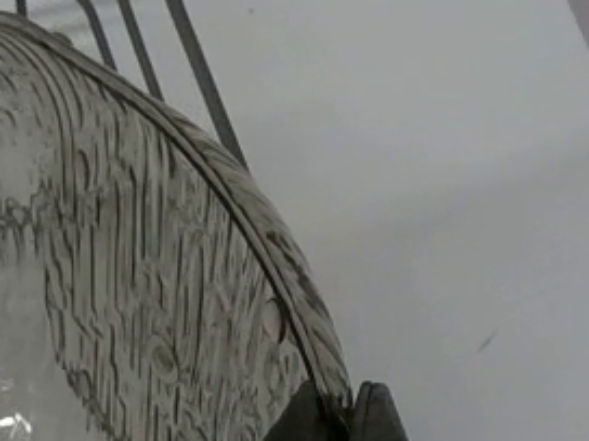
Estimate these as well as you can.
At what distance from the camera does the surface at (349, 132) appear?
(A) 90.9 cm (B) 36.6 cm (C) 57.6 cm
Answer: B
The surface at (416, 396) and the surface at (295, 122): distance?
(A) 6.8 cm (B) 12.5 cm
Answer: B
how far away is the surface at (390, 282) from the camera in this shot
(A) 35.3 cm (B) 16.9 cm (C) 24.4 cm (D) 11.7 cm
Answer: A
Need depth of the surface at (499, 135) from the camera.
(A) 38.3 cm (B) 81.7 cm
Answer: A
What's the straight distance from the surface at (7, 260) over to the surface at (499, 135)?
(A) 40.1 cm (B) 14.7 cm (C) 66.2 cm (D) 24.3 cm
Answer: D
What depth would a depth sensor at the camera report for the surface at (20, 401)?
(A) 47.1 cm (B) 21.7 cm (C) 10.0 cm (D) 4.6 cm
Answer: B
Is the surface at (295, 122) less than 65 cm out from the lens?
(A) Yes (B) No
Answer: A
